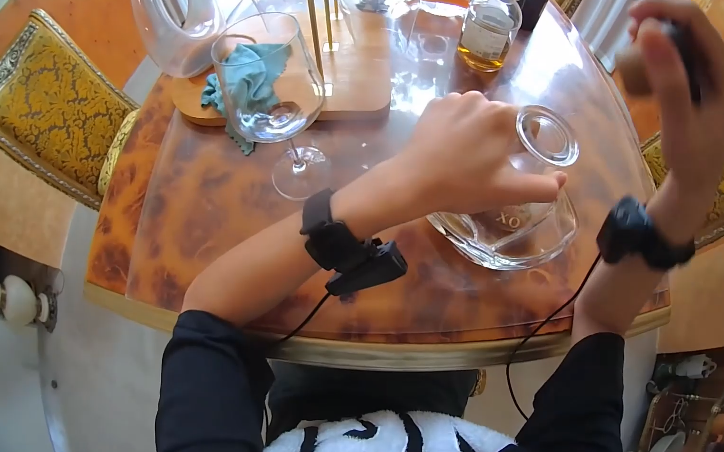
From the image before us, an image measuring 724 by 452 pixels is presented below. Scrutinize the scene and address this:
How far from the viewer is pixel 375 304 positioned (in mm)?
320

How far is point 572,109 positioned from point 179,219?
0.689 m

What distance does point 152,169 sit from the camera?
37.8 cm

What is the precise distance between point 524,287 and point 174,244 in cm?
46.2

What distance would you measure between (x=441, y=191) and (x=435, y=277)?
16.3cm

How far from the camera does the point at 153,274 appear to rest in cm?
32.5

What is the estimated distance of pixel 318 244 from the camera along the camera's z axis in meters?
0.212

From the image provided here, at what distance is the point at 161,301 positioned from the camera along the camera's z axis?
1.036ft

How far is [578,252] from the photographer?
1.075 feet

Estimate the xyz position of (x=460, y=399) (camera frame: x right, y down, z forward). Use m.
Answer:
(0.190, 0.345, 0.479)

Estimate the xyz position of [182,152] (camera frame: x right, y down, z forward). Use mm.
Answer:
(-284, -112, 387)

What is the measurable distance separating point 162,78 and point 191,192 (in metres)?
0.325

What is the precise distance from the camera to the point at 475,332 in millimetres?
308

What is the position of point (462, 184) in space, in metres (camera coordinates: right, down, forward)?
(0.067, -0.027, 0.187)

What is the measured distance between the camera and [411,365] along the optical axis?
403 millimetres

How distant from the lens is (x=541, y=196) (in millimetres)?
176
